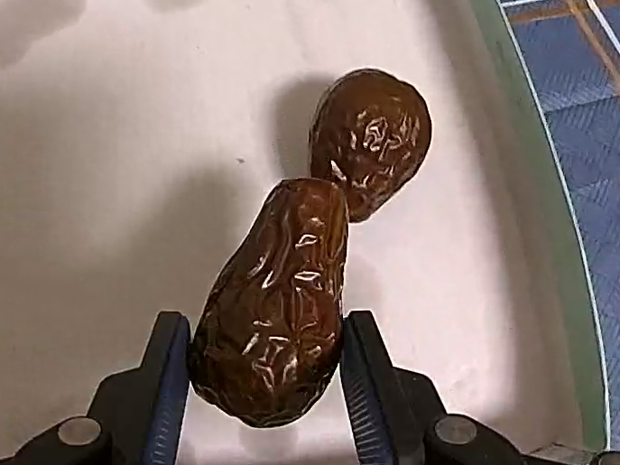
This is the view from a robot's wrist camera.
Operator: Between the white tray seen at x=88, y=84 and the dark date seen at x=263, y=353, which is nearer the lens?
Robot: dark date
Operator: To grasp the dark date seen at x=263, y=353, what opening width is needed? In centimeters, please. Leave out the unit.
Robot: 2.7
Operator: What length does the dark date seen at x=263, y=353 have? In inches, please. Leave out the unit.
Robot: 2.1
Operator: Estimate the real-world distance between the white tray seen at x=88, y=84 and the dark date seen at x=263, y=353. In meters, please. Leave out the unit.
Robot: 0.138
